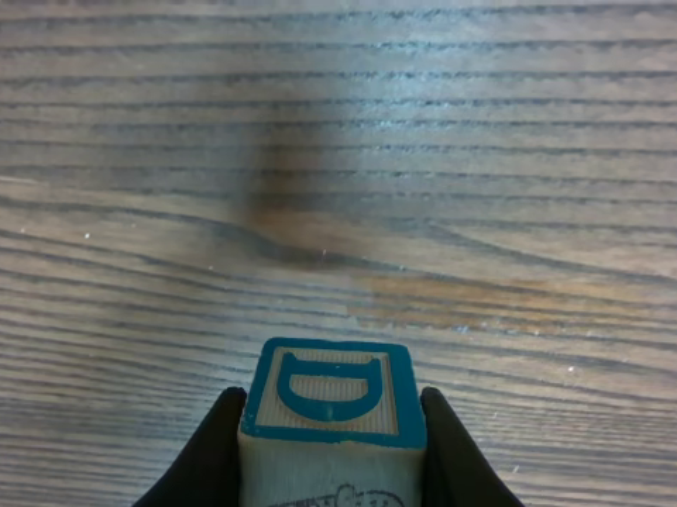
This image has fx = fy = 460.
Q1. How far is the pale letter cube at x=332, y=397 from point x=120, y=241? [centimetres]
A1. roughly 8.9 centimetres

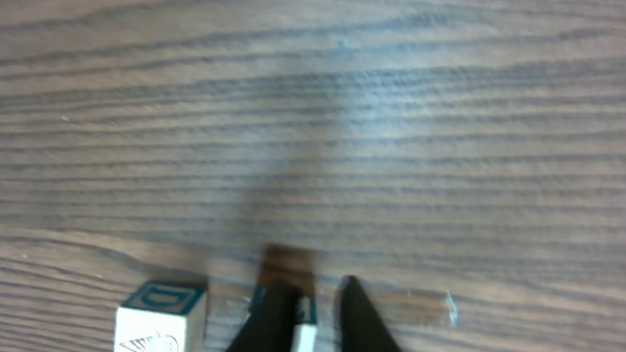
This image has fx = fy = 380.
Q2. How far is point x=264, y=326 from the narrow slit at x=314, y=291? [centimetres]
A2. roughly 11.9 centimetres

